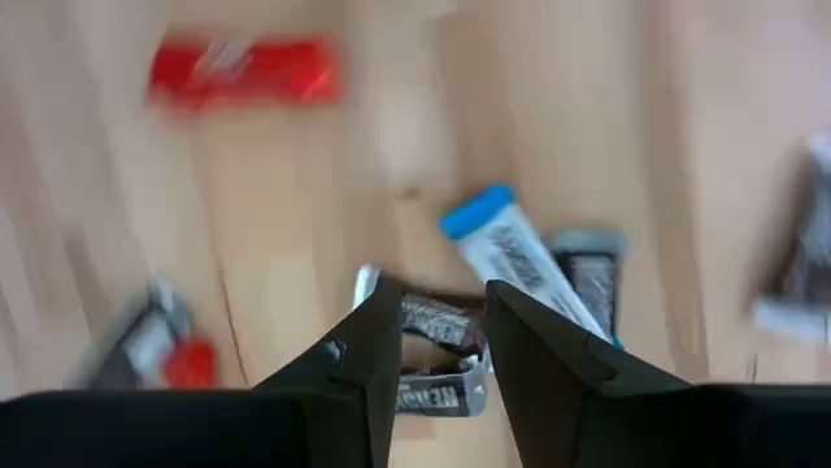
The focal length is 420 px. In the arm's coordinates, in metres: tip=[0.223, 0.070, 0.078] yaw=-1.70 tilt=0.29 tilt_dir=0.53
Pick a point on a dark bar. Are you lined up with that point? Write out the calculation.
Dark bar: at (435, 323)
Spot straight below the gripper: (468, 253)
Error right in the image: about -0.014 m
Error up in the image: about -0.034 m
Image right, in the arm's axes = (cos(yaw), sin(yaw)) = (cos(-1.70), sin(-1.70)) = (-0.129, -0.992)
Image up, in the arm's axes = (-sin(yaw), cos(yaw)) = (0.992, -0.129)
Move = error right * image right + error up * image up = -0.014 * (-0.129, -0.992) + (-0.034) * (0.992, -0.129) = (-0.032, 0.018) m
Goal = tip + move = (0.223, 0.070) + (-0.032, 0.018) = (0.191, 0.088) m
Length of the move = sqrt((-0.032)^2 + 0.018^2) = 0.037 m
Lined up (within 0.02 m)? 0.037 >= 0.02, so no
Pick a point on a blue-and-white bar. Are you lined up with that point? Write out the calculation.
Blue-and-white bar: at (520, 260)
Spot straight below the gripper: (468, 253)
Error right in the image: about 0.022 m
Error up in the image: about -0.003 m
Image right, in the arm's axes = (cos(yaw), sin(yaw)) = (cos(-1.70), sin(-1.70)) = (-0.129, -0.992)
Image up, in the arm's axes = (-sin(yaw), cos(yaw)) = (0.992, -0.129)
Move = error right * image right + error up * image up = 0.022 * (-0.129, -0.992) + (-0.003) * (0.992, -0.129) = (-0.006, -0.021) m
Goal = tip + move = (0.223, 0.070) + (-0.006, -0.021) = (0.217, 0.049) m
Length of the move = sqrt((-0.006)^2 + (-0.021)^2) = 0.022 m
Lined up (within 0.02 m)? 0.022 >= 0.02, so no
